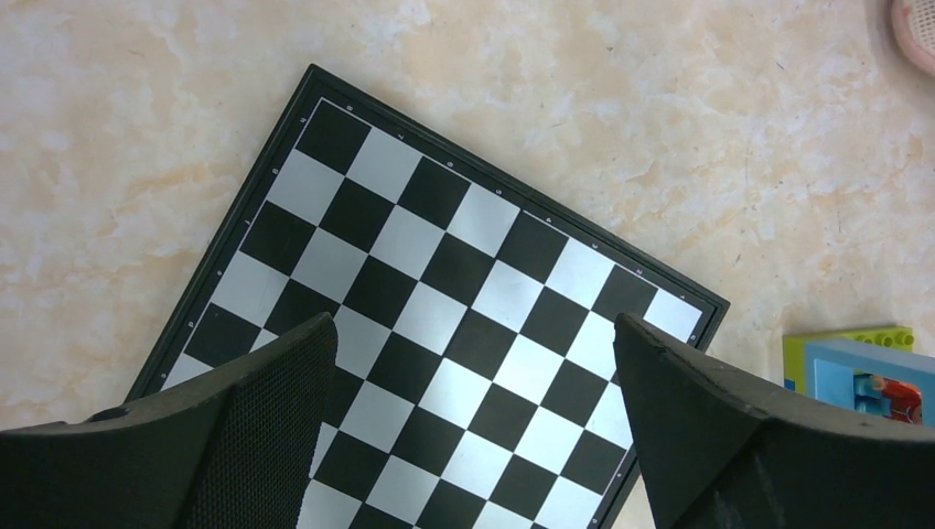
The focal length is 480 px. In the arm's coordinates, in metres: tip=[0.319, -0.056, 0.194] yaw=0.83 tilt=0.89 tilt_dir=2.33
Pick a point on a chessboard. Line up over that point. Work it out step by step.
Chessboard: at (380, 231)
Spot straight below the gripper: (452, 299)
Gap right in the image ≈ -0.046 m
Gap up in the image ≈ 0.042 m
Image right, in the arm's axes = (cos(yaw), sin(yaw)) = (cos(0.83), sin(0.83)) = (0.675, 0.738)
Image up, in the arm's axes = (-sin(yaw), cos(yaw)) = (-0.738, 0.675)
Move = gap right · image right + gap up · image up = -0.046 · (0.675, 0.738) + 0.042 · (-0.738, 0.675) = (-0.062, -0.006) m
Goal = tip + move = (0.319, -0.056) + (-0.062, -0.006) = (0.257, -0.062) m
Length of the move = √((-0.062)² + (-0.006)²) = 0.062 m
Lined up before moving (within 0.02 m)? 0.062 ≥ 0.02, so no
